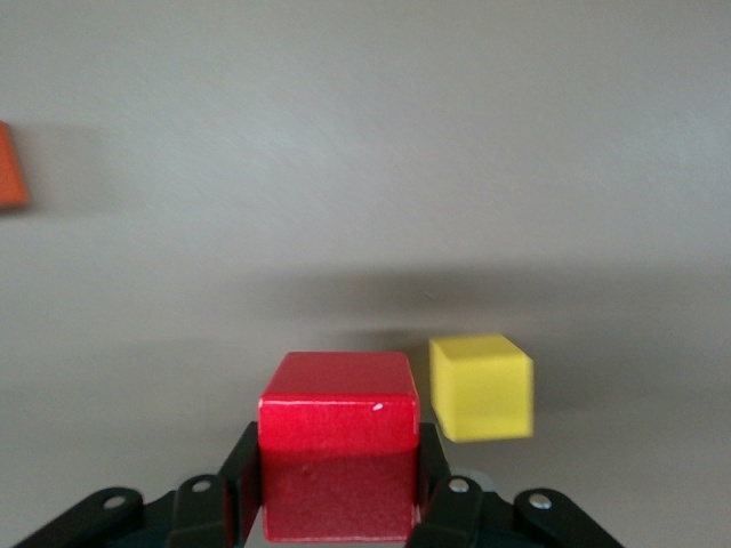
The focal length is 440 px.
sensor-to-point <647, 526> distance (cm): 33.0
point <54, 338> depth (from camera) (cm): 28.8
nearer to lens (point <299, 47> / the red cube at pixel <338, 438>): red cube at pixel <338, 438>
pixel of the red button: No red button visible
